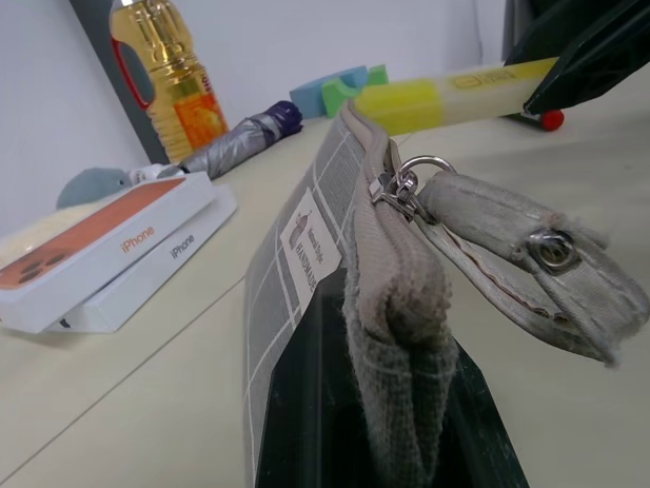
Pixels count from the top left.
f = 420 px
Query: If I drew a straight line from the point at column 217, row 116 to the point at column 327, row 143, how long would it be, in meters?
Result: 0.462
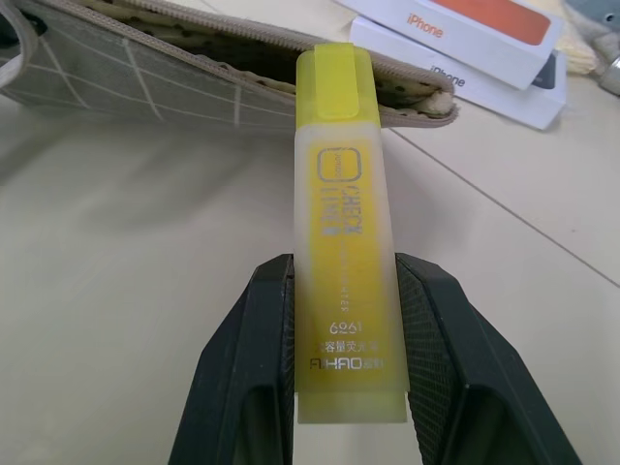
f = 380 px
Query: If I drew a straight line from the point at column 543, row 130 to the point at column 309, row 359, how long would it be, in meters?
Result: 0.319
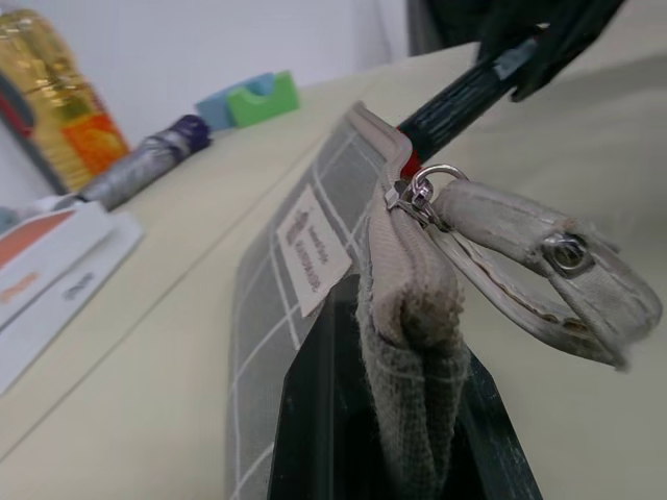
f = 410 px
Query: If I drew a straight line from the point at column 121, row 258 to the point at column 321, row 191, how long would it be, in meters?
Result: 0.253
